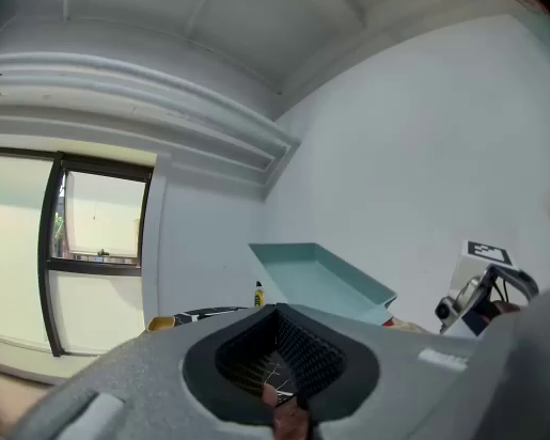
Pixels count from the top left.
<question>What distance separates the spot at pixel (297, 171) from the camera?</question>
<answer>About 1.36 meters.</answer>
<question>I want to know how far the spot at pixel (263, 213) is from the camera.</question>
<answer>About 1.67 meters.</answer>
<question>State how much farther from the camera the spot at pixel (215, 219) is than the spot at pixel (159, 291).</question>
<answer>About 0.35 meters.</answer>
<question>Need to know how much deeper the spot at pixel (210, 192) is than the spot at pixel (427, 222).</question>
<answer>About 0.78 meters.</answer>
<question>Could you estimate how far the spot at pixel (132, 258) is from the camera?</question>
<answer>About 1.14 meters.</answer>
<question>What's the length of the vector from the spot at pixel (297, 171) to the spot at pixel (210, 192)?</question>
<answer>About 0.78 meters.</answer>
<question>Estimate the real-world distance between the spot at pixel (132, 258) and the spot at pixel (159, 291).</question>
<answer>About 0.45 meters.</answer>
